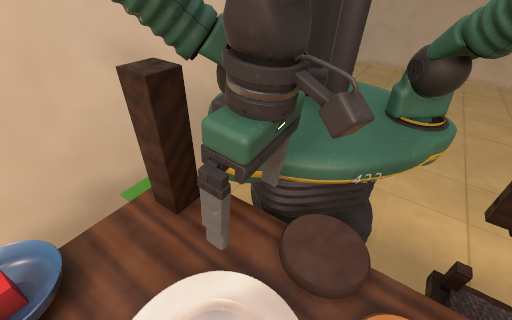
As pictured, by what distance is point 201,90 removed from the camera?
1.381 m

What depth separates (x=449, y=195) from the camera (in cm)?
172.0

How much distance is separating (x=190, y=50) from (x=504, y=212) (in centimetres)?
72.3

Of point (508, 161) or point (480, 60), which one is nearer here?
point (508, 161)

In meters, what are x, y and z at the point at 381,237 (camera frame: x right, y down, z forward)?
(0.721, 0.445, 1.420)

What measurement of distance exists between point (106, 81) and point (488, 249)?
207.6cm

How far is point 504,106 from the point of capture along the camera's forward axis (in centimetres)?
302.4

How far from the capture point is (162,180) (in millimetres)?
475

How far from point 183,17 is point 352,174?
1.193 feet

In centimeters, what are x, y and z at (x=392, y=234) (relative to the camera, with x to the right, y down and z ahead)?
(79.5, 43.4, 144.0)

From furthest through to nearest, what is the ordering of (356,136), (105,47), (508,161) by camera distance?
(508,161), (105,47), (356,136)

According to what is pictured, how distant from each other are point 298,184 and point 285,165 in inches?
5.77

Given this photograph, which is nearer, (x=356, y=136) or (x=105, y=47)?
(x=356, y=136)

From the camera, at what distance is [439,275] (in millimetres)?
729

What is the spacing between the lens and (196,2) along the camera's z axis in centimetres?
34.3

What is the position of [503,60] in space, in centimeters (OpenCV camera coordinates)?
(346.7, -139.4, 346.3)

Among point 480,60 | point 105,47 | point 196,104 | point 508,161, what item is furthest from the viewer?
point 480,60

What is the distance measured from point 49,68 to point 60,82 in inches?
1.96

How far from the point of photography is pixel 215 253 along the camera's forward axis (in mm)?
449

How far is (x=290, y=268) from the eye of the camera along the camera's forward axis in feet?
1.345

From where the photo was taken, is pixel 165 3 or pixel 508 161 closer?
pixel 165 3

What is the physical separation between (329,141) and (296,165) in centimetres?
9.4

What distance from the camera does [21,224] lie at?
34.38 inches
